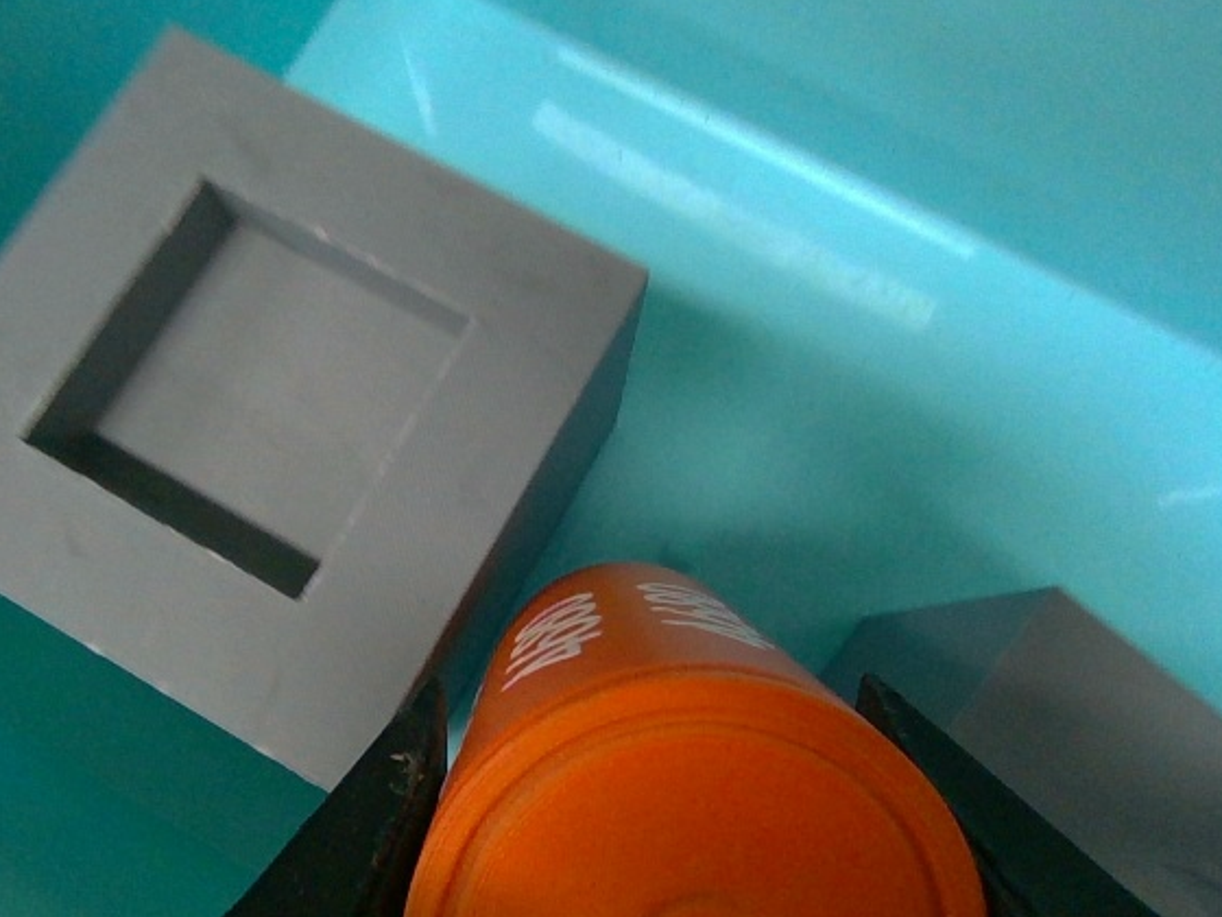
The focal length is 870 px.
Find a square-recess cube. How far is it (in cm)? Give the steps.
Pixel: (252, 400)
Edge pixels: (104, 653), (410, 149)
Apparent size = sqrt((410 - 104)^2 + (653 - 149)^2) = 590 px
Physical size ≈ 8.0 cm
Distance from the camera = focal length * physical size / apparent size = 870 * 8.0 / 590 = 11.8 cm
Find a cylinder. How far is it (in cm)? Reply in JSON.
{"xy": [699, 848], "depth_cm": 6.4}
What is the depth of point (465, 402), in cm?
11.7
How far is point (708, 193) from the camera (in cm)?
20.8
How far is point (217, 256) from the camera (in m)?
0.132
